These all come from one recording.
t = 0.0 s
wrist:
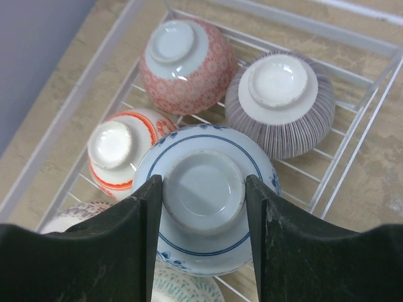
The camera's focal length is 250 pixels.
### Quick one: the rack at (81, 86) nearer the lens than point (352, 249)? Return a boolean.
false

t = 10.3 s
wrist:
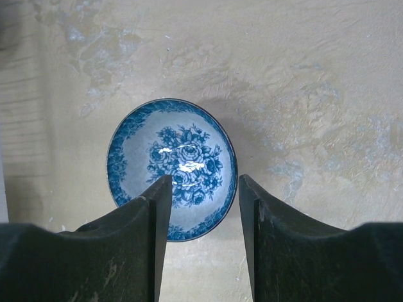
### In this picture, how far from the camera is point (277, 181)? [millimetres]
234 mm

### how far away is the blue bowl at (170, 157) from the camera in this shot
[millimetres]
255 mm

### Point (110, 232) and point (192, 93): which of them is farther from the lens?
point (192, 93)

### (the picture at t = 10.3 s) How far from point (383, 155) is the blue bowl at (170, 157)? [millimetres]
190 mm

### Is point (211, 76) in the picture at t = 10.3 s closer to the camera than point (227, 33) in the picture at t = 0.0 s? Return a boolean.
true

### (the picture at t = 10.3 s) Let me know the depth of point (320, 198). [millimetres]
223 mm

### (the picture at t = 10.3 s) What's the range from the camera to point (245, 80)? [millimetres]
239 mm

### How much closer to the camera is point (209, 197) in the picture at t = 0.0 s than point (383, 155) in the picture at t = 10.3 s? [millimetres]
58 mm

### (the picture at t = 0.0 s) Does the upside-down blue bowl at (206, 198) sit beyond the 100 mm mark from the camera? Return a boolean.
true

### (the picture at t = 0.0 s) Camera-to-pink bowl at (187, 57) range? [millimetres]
250 mm

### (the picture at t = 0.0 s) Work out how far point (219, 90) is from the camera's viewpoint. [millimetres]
275 mm

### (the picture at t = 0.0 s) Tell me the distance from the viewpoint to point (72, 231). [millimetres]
73 mm

